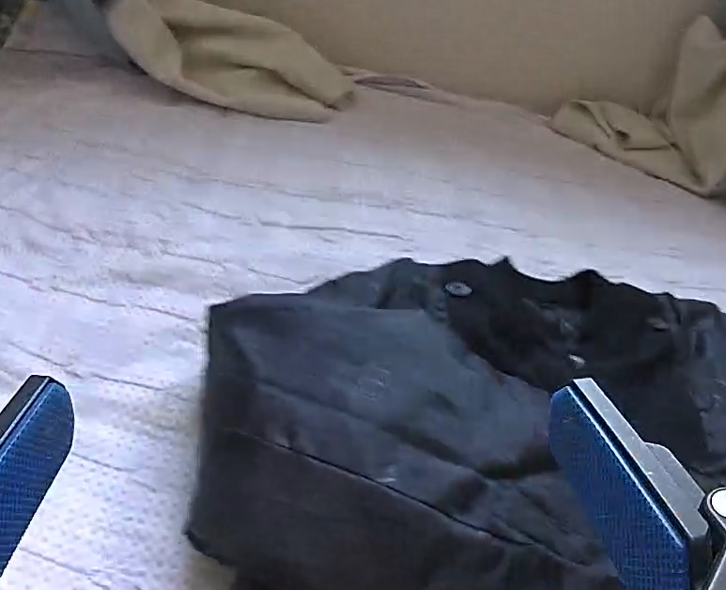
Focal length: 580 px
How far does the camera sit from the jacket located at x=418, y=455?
282mm
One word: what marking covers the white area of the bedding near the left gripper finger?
Dots
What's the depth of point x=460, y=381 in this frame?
336mm
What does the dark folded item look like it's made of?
It looks like it's made of woven fabric.
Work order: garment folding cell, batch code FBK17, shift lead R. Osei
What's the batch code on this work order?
The batch code is FBK17.
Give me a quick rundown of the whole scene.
A dark garment lies folded on a pale, wrinkled bed cover, with two blue gripper fingers in the foreground. Beige or tan cloth is bunched up at the back on the left and right, in front of a plain beige surface.
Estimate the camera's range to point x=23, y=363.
347mm
